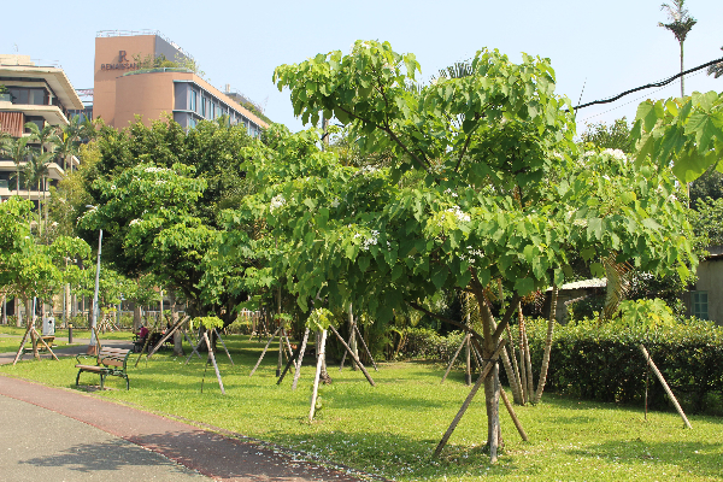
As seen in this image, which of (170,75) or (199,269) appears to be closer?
(199,269)

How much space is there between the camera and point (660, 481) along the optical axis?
20.2 ft

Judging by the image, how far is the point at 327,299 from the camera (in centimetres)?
737

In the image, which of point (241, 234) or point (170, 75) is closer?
point (241, 234)

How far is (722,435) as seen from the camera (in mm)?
8758

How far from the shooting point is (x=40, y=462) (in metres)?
7.14

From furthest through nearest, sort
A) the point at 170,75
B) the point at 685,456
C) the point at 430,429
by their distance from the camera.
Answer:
the point at 170,75
the point at 430,429
the point at 685,456

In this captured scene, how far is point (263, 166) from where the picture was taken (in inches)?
493

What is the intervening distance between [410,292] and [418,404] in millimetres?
5870

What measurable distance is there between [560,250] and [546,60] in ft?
6.48

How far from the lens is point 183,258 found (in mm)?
21641

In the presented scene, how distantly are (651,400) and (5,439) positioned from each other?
10.8 meters

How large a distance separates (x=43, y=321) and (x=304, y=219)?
34282mm

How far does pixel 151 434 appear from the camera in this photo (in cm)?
880

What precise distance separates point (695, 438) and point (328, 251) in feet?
20.0

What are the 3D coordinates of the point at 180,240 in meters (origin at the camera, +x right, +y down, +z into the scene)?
(-5.58, -0.02, 19.41)

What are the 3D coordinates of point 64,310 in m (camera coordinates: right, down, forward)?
(-25.42, 5.93, 54.00)

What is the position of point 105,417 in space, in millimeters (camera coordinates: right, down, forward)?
(-4109, 2832, 10125)

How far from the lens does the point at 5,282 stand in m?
19.5

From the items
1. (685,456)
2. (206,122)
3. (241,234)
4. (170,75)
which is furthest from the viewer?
(170,75)

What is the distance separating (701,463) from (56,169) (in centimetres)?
7451

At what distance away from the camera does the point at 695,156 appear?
132 inches

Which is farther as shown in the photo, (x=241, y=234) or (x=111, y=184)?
(x=111, y=184)
